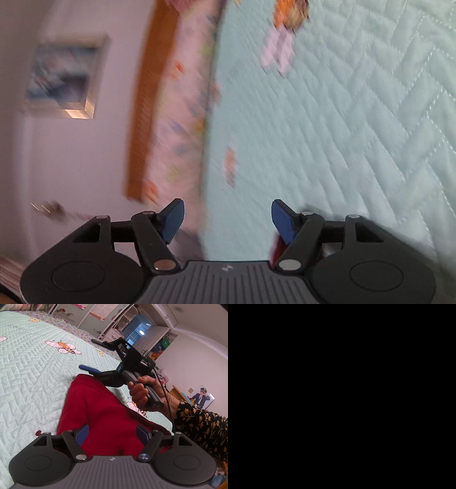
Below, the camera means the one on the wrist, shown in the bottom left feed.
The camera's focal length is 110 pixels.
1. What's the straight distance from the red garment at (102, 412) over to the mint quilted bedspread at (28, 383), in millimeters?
Around 154 millimeters
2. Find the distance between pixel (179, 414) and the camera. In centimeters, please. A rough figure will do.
Around 27 centimeters
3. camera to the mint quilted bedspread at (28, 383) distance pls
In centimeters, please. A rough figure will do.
Around 15 centimeters
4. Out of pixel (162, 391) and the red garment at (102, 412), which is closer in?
The red garment at (102, 412)
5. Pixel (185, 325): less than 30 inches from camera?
No
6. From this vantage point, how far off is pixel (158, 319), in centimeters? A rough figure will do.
Around 203 centimeters
